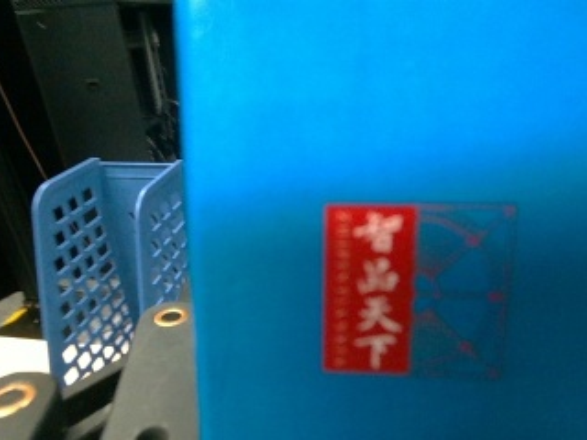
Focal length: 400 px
(1) how about the spot at pixel column 57, row 356, is it farther than 0.5 feet from the camera
Reply YES or NO.
Solution: YES
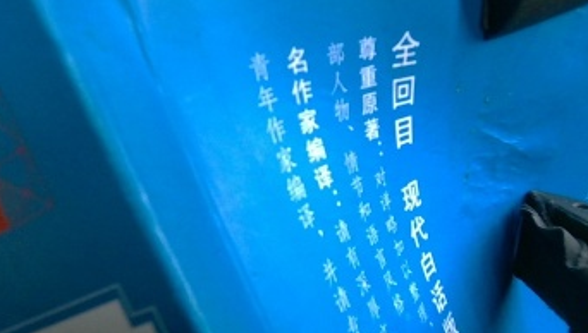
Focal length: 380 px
(2) how about the spot at pixel column 465, row 237, is it farther than 0.17 feet from the camera
Reply YES or NO.
Solution: YES
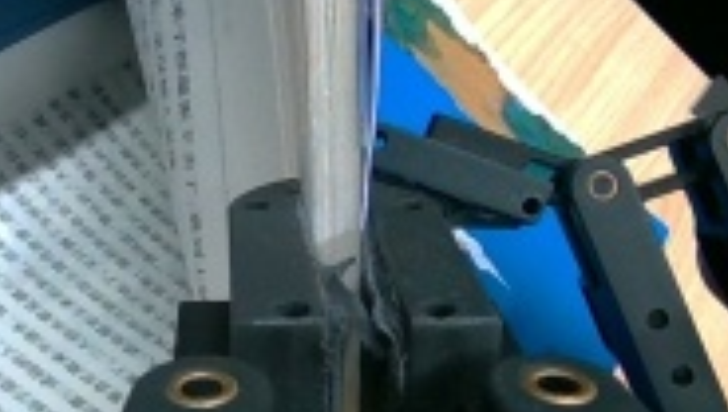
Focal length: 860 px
(3) how about the spot at pixel column 104, row 152, is it farther than 1.6 feet from the camera
Reply YES or NO.
Solution: NO
